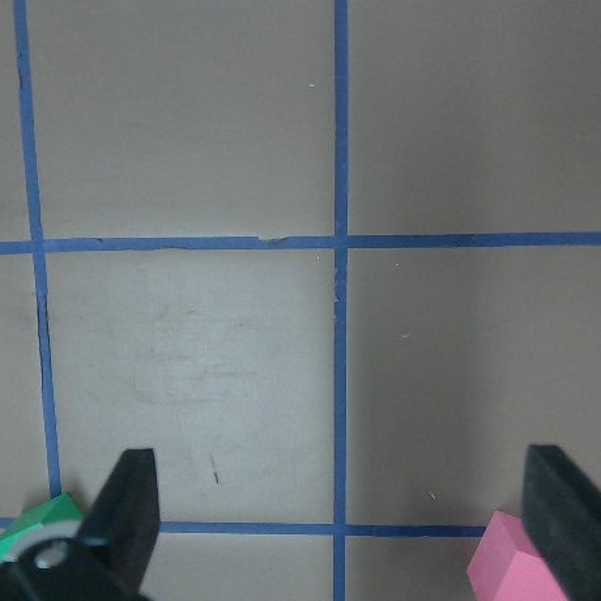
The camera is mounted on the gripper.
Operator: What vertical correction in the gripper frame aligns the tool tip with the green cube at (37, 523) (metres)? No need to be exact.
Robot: 0.19 metres down
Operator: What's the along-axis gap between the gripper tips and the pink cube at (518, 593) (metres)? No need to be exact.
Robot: 0.24 metres
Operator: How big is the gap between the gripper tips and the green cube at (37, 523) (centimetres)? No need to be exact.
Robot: 41 centimetres
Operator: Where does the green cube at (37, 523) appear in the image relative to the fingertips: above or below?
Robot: below
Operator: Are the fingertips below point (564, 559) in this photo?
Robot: no
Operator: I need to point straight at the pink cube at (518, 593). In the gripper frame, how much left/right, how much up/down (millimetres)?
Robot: 143 millimetres to the right, 219 millimetres down
